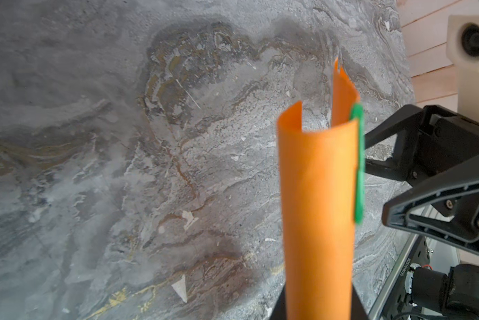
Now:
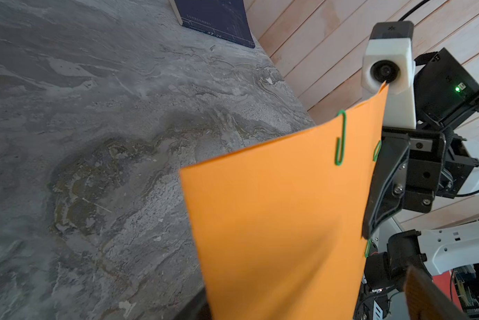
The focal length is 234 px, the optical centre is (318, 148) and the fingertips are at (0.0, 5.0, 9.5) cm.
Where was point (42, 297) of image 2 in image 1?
[114, 173]
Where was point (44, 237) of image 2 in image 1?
[131, 108]
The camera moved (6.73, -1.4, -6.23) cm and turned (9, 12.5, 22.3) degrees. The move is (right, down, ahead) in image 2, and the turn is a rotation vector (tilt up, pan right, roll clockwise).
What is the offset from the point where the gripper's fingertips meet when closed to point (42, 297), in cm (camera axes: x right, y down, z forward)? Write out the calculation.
Match in image 1: (114, 173)
Lens distortion: small, but non-square pixels can throw off triangulation
Depth by eye: about 17.6 cm
Right of the camera: about -21.0 cm
Down from the camera: about 10.5 cm
From the fingertips = (right, down, depth) - fingertips = (-21.0, 10.5, 17.6) - (0.0, 5.0, 9.5) = (-21.0, 5.5, 8.1) cm
Between the fingers? no
